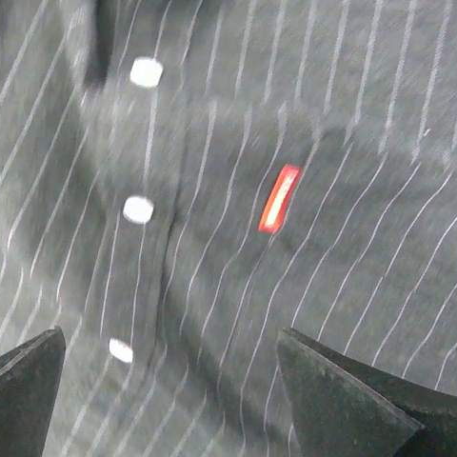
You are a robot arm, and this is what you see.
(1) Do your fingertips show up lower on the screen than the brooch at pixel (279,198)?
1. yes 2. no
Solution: 1. yes
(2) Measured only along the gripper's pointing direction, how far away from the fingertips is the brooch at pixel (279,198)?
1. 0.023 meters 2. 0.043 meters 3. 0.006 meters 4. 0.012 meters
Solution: 2. 0.043 meters
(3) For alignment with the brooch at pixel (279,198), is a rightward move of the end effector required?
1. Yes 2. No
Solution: 1. Yes
